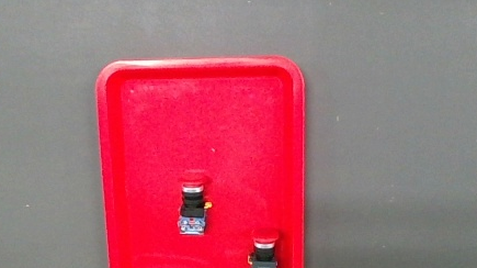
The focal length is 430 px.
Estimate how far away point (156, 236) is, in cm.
60.2
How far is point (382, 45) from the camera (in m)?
0.542
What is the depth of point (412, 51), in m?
0.541
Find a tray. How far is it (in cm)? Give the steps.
Position in the image: (143, 134)
Edges: (102, 181), (304, 181)
Size in pixels = 304 - 102 = 202 px
Physical size: about 27.0 cm
Depth = focal length * physical size / size in pixels = 430 * 27.0 / 202 = 57.5 cm
